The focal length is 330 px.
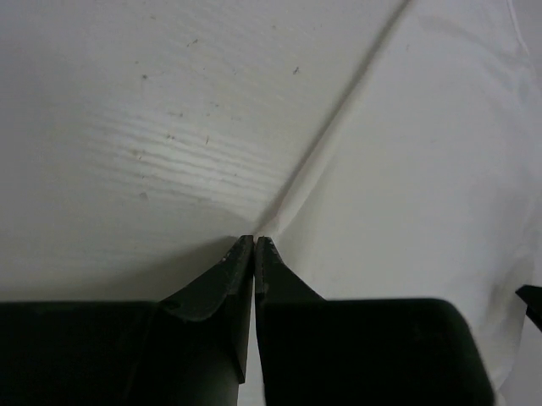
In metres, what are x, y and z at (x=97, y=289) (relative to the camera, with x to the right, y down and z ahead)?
(-0.060, 0.030, 0.118)

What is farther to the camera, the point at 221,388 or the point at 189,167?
the point at 189,167

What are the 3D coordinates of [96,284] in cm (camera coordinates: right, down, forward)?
(-6.0, 2.8, 11.8)

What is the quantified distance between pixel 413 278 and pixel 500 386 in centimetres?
22.4

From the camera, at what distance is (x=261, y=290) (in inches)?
3.41

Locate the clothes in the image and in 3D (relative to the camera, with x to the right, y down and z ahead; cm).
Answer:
[423, 169], at (11.9, -2.9, 24.5)

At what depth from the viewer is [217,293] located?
84mm

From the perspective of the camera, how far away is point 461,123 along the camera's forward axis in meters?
0.28

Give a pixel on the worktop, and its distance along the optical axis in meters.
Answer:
(153, 127), 0.128 meters

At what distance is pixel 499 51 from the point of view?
0.32 m

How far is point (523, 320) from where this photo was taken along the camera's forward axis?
1.237 ft

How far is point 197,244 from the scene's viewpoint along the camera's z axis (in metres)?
0.14

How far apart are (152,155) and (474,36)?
31.1 cm

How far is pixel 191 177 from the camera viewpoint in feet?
0.45

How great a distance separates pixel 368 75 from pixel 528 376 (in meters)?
0.43

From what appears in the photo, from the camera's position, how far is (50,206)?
0.11m

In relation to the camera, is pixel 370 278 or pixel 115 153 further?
pixel 370 278

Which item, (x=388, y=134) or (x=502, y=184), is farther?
(x=502, y=184)

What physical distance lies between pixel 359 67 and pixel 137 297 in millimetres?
176
